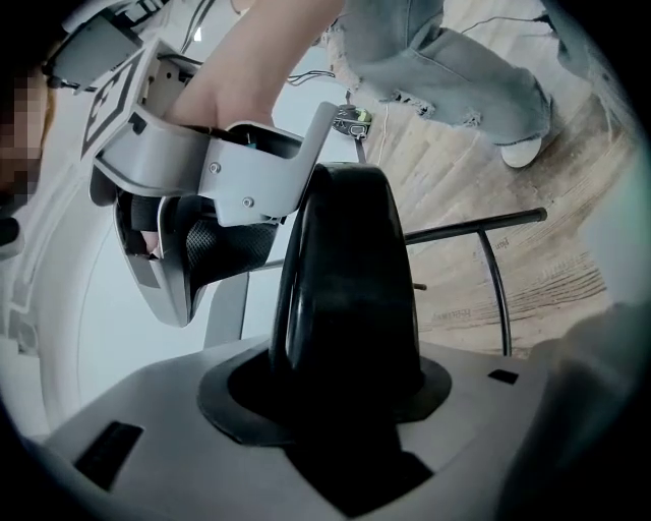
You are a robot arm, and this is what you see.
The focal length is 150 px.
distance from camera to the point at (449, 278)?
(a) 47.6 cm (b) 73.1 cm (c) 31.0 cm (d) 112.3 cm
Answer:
a
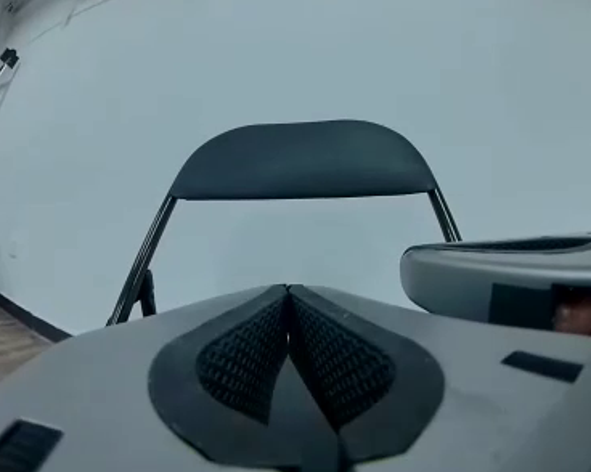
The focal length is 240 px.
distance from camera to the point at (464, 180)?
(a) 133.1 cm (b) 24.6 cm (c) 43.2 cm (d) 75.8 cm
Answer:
d
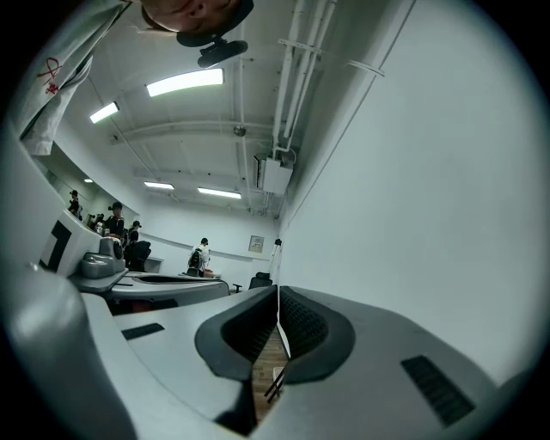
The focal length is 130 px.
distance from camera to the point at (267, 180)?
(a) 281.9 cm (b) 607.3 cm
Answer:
a
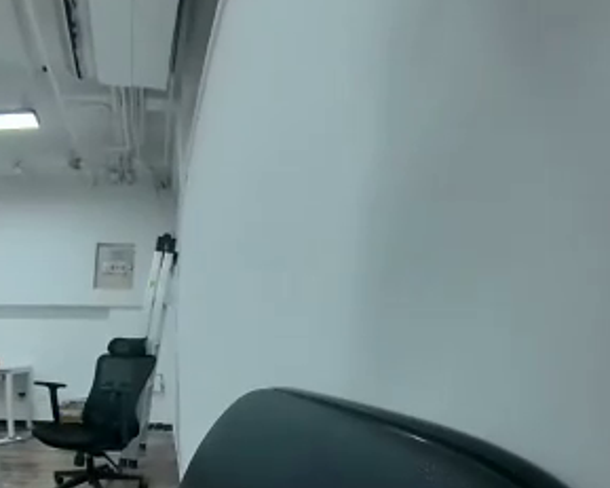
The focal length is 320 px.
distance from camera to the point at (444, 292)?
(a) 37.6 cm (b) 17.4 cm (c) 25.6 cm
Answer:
b
